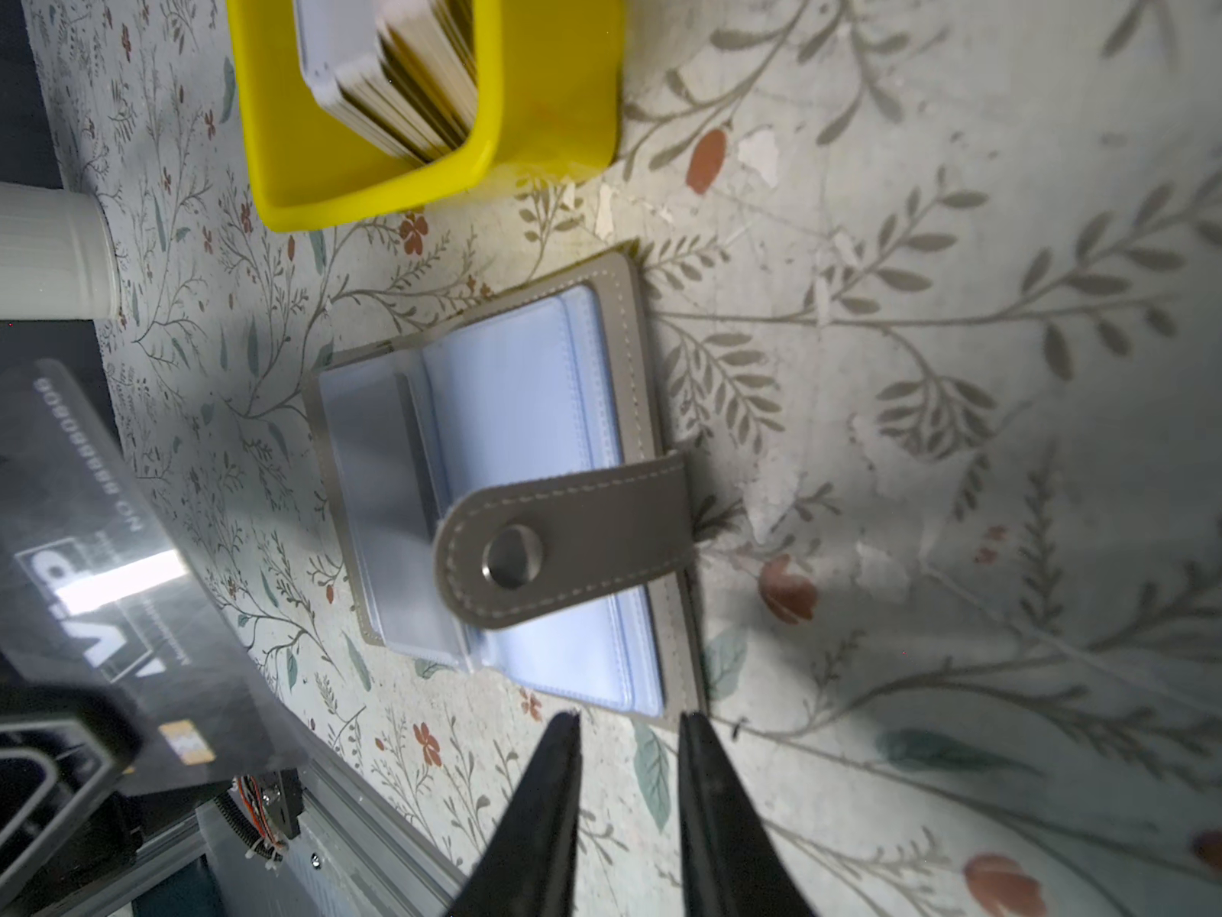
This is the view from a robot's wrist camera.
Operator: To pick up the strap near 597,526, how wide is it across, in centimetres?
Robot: about 2.0 centimetres
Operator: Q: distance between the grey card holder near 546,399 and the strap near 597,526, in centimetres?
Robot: about 4.5 centimetres
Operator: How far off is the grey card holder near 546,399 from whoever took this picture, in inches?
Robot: about 4.9 inches
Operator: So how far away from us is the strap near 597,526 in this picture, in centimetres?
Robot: about 8.9 centimetres
